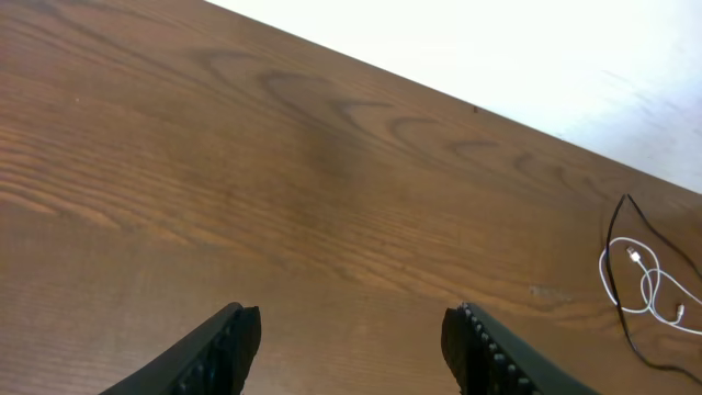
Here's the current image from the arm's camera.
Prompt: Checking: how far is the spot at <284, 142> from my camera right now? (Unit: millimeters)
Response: It's 481mm away.

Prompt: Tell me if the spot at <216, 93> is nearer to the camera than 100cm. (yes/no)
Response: Yes

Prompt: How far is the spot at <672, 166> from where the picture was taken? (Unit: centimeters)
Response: Maybe 71.4cm.

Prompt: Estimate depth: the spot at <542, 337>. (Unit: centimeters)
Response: Around 51.6cm.

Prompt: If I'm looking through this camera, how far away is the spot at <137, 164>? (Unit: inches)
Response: It's 16.1in away.

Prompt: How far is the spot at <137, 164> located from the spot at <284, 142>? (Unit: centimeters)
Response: About 17.6cm, straight-line.

